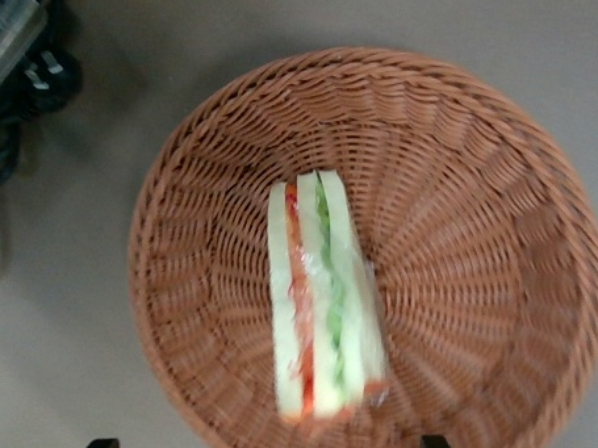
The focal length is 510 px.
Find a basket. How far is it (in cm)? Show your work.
Position in the image: (493, 242)
Edge pixels: (146, 354), (588, 204)
Apparent span = sqrt((588 - 146)^2 + (354 - 204)^2) = 467 px
Real span ≈ 28.8 cm
Distance from the camera = focal length * real span / apparent span = 510 * 28.8 / 467 = 31.5 cm
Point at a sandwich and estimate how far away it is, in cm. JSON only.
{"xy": [325, 301], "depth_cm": 26.9}
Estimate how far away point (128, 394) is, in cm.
42.9
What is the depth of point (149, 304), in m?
0.343
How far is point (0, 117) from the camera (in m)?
0.361
